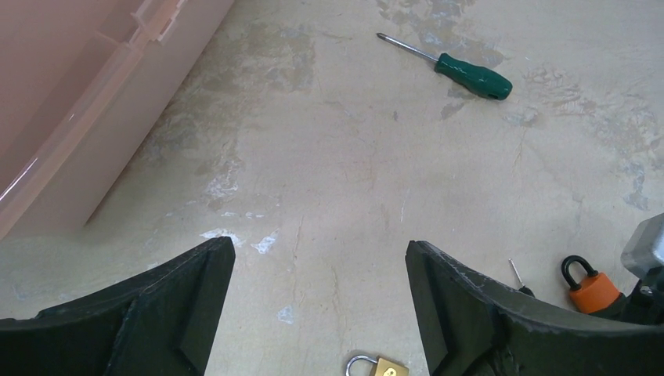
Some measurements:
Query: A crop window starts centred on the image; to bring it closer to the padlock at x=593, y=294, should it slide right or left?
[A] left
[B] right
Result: B
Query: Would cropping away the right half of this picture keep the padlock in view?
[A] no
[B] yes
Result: A
